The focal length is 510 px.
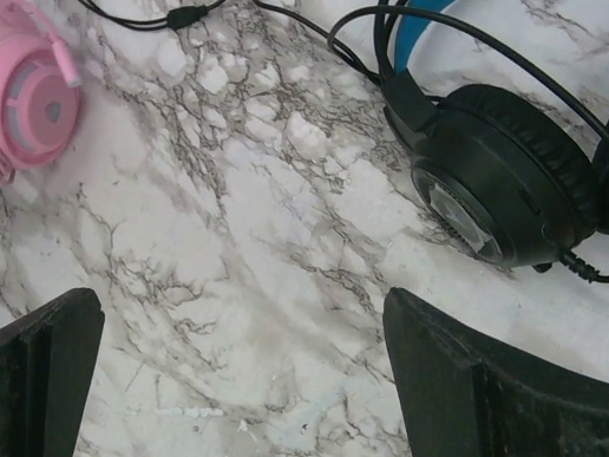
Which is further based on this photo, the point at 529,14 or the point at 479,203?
the point at 529,14

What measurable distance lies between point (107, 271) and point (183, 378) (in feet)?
0.357

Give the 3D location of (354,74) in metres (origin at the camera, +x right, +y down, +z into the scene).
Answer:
(0.035, -0.108, 0.368)

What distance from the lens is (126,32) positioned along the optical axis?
0.423m

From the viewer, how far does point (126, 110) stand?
1.368 ft

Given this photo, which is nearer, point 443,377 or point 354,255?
point 443,377

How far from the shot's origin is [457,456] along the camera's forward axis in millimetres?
97

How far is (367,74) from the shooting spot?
0.348 metres

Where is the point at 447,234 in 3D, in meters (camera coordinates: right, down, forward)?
(0.092, 0.004, 0.343)

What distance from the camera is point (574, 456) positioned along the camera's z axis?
2.42 inches

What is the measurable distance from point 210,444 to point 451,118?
281 mm

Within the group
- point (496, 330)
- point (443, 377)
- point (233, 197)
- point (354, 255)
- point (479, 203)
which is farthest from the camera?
point (233, 197)

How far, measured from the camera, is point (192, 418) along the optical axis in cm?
37.9

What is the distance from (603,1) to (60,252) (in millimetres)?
434

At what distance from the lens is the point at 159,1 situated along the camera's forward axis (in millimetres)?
417

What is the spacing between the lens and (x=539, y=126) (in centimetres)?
24.7

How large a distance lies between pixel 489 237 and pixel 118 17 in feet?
1.156

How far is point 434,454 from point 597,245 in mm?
260

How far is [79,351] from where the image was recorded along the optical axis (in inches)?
4.98

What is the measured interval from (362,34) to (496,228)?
18.5 cm

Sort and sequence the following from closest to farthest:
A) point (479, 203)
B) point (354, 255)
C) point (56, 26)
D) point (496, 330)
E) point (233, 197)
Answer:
point (479, 203)
point (496, 330)
point (354, 255)
point (233, 197)
point (56, 26)

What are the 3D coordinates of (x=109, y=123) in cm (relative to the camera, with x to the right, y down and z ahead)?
(-16.5, -8.9, 42.0)
